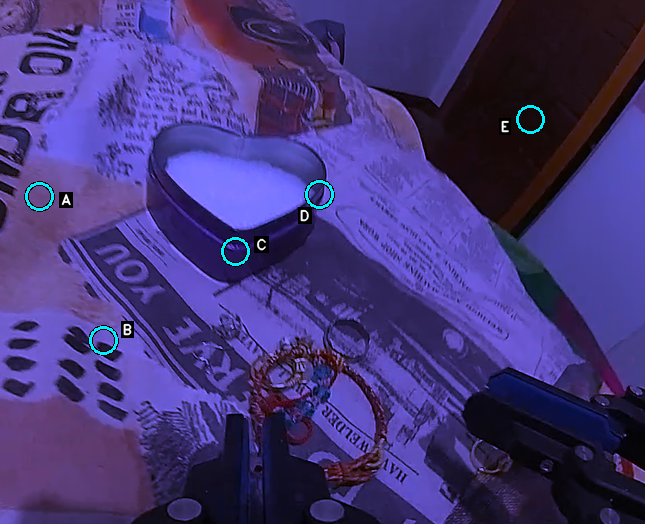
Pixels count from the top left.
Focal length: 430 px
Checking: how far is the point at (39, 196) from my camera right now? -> 17.6 cm.
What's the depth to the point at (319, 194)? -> 22.7 cm.
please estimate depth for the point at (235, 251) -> 19.1 cm.
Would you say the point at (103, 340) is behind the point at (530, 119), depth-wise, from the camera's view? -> Nope.
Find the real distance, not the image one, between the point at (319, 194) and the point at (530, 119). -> 185.4 cm.
